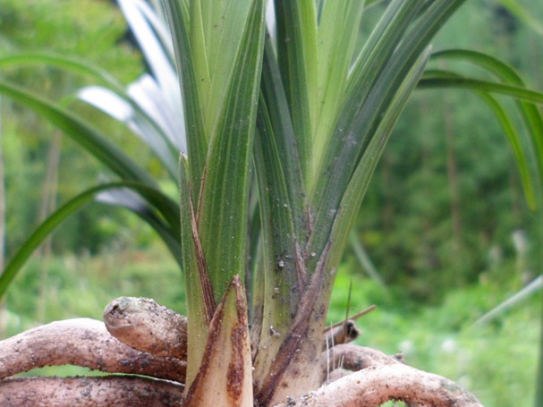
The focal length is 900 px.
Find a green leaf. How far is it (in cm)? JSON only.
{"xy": [276, 220], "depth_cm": 17.1}
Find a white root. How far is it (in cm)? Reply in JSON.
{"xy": [148, 326], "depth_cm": 15.9}
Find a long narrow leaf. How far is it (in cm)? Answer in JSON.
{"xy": [232, 161], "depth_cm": 15.6}
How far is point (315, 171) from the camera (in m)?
0.18
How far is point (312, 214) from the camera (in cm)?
17.6
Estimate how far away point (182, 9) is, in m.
0.16
